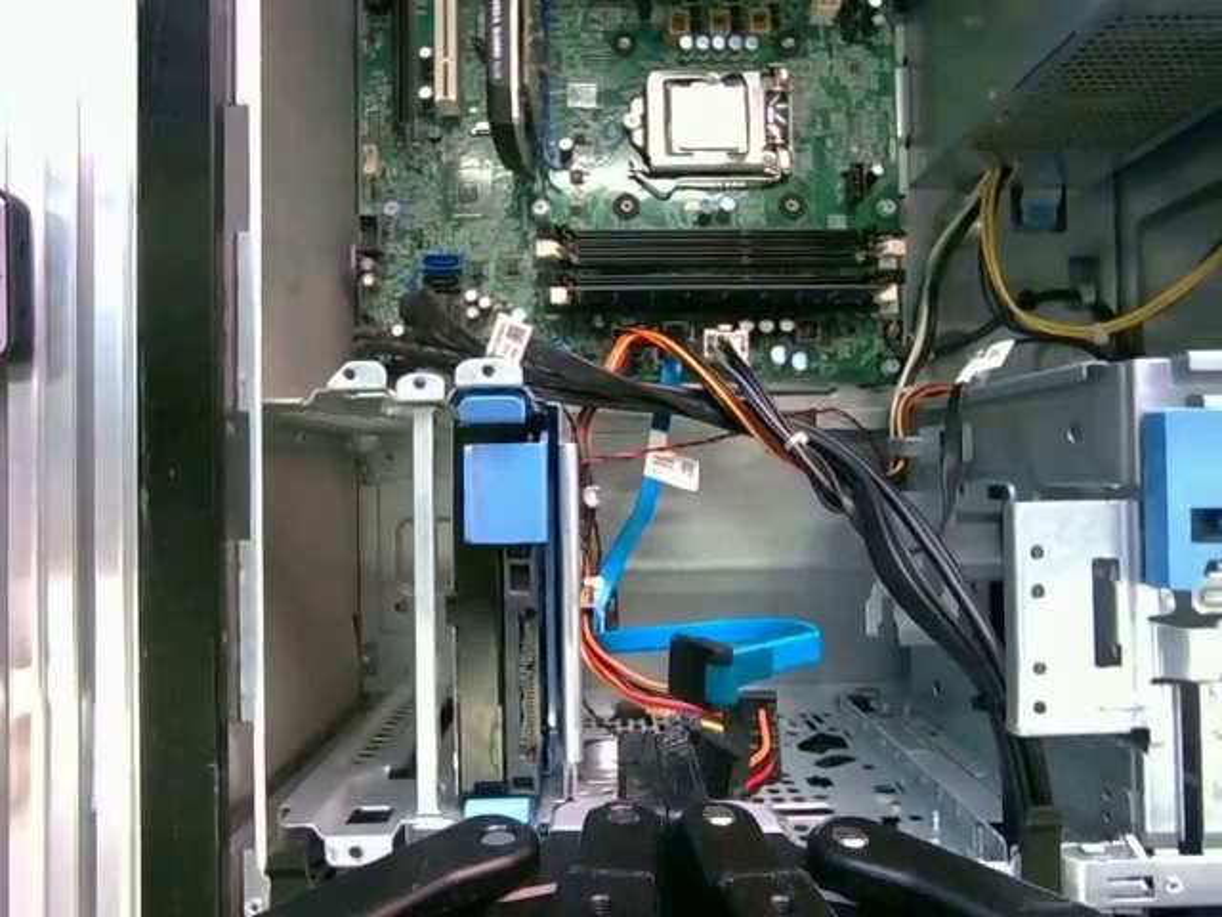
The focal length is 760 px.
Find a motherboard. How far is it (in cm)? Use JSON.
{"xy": [592, 170], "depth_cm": 33.8}
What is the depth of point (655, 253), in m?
0.33
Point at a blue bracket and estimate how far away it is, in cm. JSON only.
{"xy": [1180, 438], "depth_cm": 18.7}
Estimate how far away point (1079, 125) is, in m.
0.29
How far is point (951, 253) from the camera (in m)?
0.34
